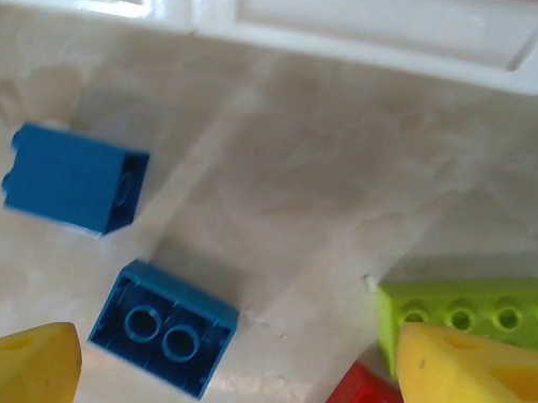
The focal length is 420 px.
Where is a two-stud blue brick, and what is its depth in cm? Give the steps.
Position in the image: (167, 328)
Edges: (143, 367), (186, 284)
Span in pixels = √((186 - 143)² + (367 - 284)²) = 93 px
Real span ≈ 3.5 cm
Distance from the camera = focal length × real span / span in pixels = 420 × 3.5 / 93 = 15.8 cm
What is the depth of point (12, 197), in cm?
14.7
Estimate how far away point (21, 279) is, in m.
0.182
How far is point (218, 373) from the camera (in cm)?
17.7
